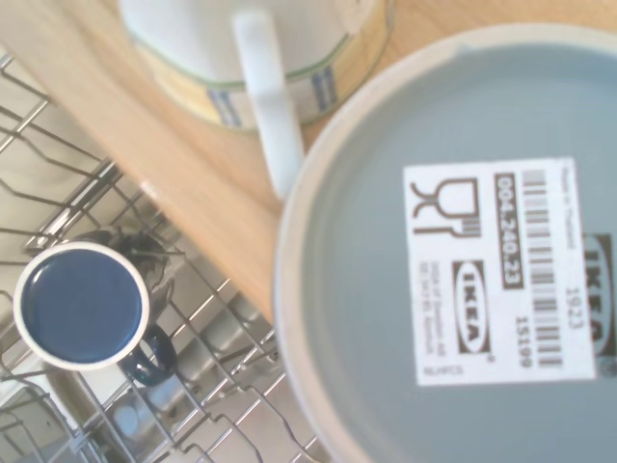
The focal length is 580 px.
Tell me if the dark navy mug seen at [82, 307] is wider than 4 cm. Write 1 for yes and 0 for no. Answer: 1
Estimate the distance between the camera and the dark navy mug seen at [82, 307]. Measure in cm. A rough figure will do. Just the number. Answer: 38
